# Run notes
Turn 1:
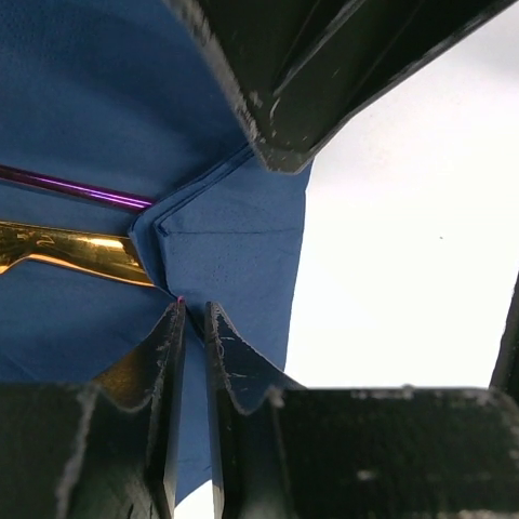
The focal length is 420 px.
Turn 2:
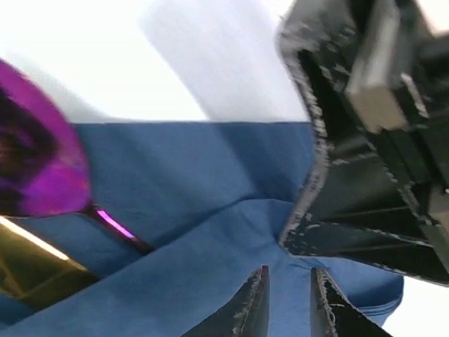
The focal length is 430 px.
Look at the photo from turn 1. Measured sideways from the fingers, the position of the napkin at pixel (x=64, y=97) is 4.5cm left.
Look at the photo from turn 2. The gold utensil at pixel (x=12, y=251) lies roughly 8.2cm from the fingertips.
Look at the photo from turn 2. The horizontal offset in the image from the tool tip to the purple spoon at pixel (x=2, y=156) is 7.1cm left.
